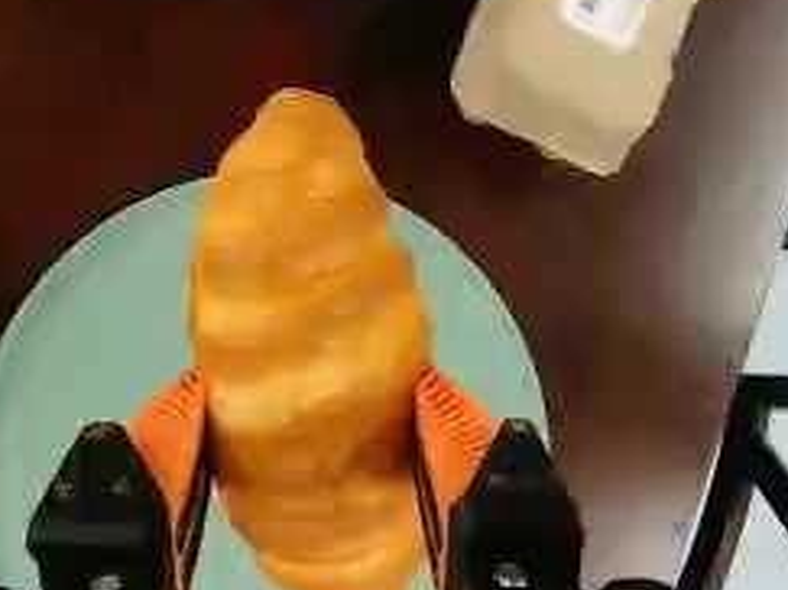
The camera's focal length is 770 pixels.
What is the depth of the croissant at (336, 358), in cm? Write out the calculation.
True size ≈ 5.2 cm
Opposite edges: (196, 358), (426, 358)
Size in pixels = 426 - 196 = 230 px
Distance = focal length × true size / size in pixels = 770 × 5.2 / 230 = 17.4 cm
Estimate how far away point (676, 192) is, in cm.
42.2
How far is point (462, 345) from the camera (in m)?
0.376
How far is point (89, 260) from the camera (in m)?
0.347
